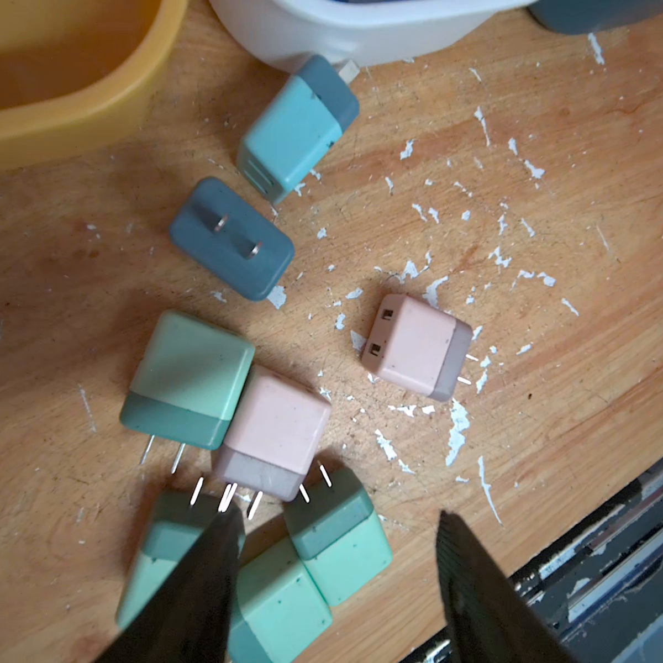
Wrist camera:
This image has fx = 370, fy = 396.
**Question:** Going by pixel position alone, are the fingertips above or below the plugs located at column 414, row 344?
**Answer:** In the picture, the fingertips are below the plugs located at column 414, row 344.

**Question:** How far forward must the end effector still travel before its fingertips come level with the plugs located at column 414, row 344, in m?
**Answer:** Still 0.096 m.

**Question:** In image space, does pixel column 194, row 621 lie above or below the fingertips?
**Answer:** In the picture, pixel column 194, row 621 is below the fingertips.

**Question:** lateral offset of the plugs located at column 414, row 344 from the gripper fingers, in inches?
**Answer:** Roughly 1.6 in to the right for the plugs located at column 414, row 344.

